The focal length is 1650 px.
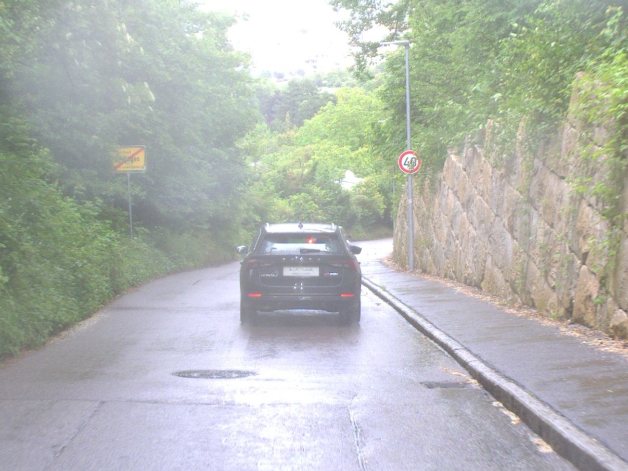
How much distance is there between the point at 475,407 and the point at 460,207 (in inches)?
923

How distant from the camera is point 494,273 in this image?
2882cm

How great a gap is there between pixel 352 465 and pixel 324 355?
810 centimetres

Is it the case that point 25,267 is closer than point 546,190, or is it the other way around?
point 25,267

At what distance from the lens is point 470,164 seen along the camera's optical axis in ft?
119

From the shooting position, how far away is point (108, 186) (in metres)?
34.8

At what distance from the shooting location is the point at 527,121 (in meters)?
26.7

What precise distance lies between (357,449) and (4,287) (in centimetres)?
672

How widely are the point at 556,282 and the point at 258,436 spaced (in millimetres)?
11331

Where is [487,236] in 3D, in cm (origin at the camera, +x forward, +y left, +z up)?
(3102, -326, -2)

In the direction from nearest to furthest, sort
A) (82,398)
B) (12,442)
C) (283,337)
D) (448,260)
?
(12,442), (82,398), (283,337), (448,260)

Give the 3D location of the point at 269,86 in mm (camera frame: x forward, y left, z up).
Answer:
(58037, 1579, 5202)

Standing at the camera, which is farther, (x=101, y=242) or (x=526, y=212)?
(x=101, y=242)

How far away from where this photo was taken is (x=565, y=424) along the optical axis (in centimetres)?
1157

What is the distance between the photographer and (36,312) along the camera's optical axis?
1905 cm

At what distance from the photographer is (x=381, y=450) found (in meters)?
11.4

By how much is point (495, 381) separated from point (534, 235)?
10091 millimetres

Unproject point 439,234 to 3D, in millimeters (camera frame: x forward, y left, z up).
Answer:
(42083, -3191, 31)

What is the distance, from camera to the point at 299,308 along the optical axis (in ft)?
74.6

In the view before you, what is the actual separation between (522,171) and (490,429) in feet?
46.6

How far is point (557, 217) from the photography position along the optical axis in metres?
22.8

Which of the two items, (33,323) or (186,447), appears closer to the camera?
(186,447)

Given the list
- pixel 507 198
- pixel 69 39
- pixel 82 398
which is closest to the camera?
pixel 82 398
